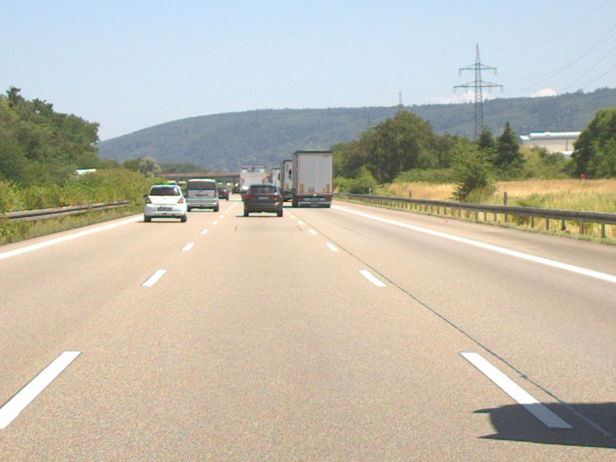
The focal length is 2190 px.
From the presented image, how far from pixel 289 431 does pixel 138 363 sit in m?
4.99

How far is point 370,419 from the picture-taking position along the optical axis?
14269 mm

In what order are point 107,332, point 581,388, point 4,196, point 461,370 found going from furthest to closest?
point 4,196 > point 107,332 > point 461,370 > point 581,388

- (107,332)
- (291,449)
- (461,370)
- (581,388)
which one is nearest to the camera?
(291,449)

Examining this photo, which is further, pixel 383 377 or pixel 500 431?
pixel 383 377

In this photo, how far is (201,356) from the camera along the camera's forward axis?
19.3 metres

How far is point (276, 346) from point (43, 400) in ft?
17.0

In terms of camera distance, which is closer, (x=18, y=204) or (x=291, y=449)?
(x=291, y=449)

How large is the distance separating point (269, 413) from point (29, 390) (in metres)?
2.28

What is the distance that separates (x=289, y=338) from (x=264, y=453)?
8.88m

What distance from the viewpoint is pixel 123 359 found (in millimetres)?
18961

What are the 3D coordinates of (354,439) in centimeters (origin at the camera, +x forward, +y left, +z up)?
(1312, -28, -124)

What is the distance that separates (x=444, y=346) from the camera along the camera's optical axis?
2038 centimetres

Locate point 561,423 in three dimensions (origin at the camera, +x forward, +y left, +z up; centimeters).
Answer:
(1406, -162, -122)

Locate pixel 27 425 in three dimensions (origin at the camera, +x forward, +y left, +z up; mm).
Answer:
(13725, 1763, -1215)

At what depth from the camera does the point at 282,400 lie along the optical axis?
15.4 metres

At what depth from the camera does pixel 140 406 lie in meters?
15.0

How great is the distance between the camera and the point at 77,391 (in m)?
15.9

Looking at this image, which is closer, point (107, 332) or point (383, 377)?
point (383, 377)

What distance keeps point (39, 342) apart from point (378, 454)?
8908 mm

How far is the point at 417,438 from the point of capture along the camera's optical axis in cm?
1330

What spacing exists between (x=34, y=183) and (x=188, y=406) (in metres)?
53.6

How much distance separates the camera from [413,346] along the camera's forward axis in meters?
20.3
